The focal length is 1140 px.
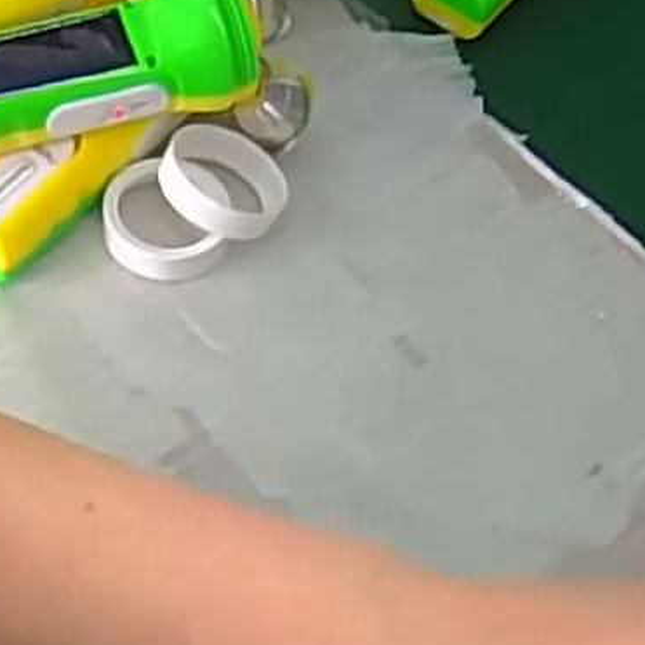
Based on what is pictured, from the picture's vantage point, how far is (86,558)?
0.830 feet

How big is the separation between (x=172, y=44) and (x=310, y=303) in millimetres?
113

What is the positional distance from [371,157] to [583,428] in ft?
0.483

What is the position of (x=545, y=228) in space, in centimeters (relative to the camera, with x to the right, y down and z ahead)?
(9.3, -3.9, 48.8)

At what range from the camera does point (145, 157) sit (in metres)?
0.466

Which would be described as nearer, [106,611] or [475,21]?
[106,611]

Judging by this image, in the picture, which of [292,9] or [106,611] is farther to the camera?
[292,9]

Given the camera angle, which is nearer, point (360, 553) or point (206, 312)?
point (360, 553)

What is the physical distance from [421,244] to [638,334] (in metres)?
0.094

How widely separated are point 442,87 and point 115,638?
0.344m

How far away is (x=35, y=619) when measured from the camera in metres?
0.251

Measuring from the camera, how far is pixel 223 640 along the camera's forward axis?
0.238 meters

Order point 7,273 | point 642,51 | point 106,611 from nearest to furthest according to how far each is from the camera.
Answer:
point 106,611 < point 7,273 < point 642,51

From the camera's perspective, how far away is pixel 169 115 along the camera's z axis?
45.9 cm

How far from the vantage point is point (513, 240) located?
0.483 meters

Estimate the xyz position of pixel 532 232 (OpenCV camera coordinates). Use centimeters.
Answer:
(8.7, -3.7, 48.7)

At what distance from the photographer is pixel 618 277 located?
1.565 feet

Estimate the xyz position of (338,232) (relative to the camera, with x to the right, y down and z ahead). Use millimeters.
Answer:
(6, -37, 475)

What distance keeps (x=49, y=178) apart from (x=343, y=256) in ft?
0.400

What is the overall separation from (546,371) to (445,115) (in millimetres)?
133

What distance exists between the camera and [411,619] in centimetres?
23.6

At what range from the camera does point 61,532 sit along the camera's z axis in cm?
25.5

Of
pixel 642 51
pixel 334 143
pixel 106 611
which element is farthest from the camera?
pixel 642 51
